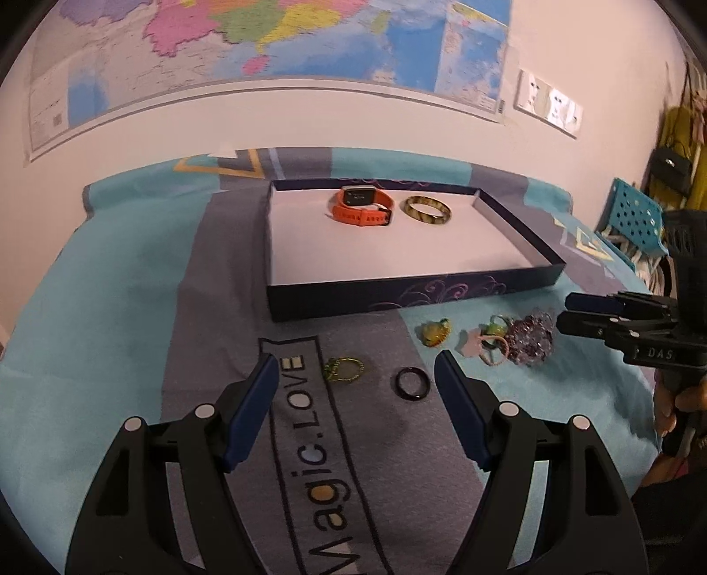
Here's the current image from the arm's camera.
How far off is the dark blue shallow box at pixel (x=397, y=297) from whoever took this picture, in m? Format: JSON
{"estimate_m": 0.188}
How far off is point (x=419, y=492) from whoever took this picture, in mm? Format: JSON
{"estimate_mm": 103}
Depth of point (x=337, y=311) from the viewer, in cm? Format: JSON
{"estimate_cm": 18.3}
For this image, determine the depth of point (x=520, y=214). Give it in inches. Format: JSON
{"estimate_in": 15.1}
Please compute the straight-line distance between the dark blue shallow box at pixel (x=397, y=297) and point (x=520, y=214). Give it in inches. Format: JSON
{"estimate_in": 13.4}
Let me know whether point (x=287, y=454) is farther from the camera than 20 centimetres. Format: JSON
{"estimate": false}
